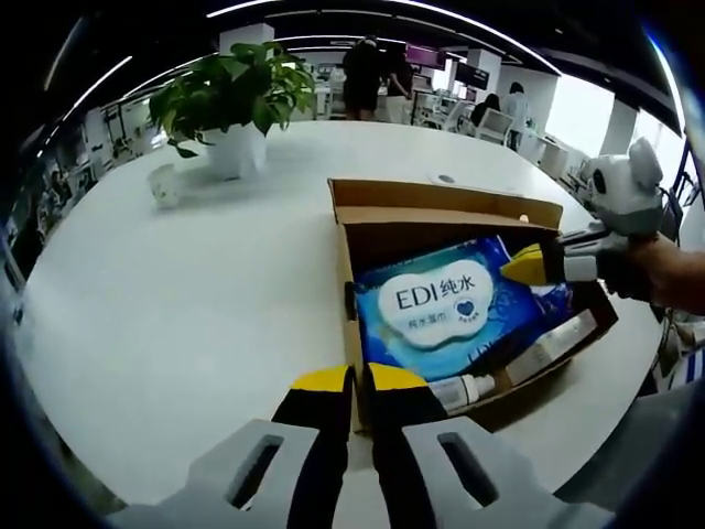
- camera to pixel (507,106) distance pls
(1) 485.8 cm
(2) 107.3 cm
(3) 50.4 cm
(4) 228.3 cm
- 4
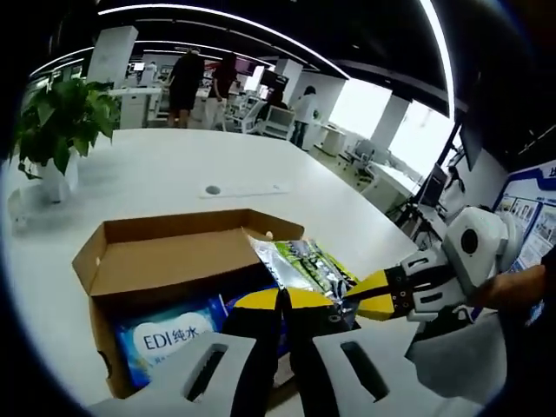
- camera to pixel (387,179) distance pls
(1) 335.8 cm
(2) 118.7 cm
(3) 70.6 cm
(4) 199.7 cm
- 4
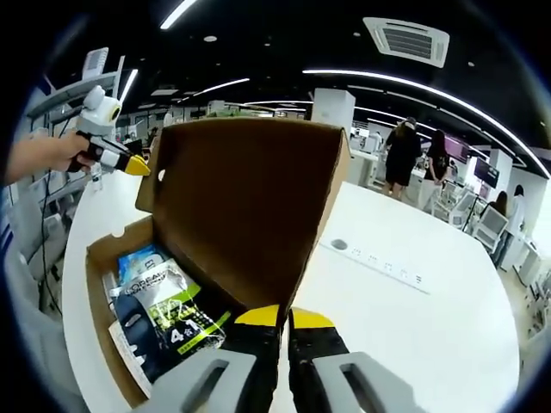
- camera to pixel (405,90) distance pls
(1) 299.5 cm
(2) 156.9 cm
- 1
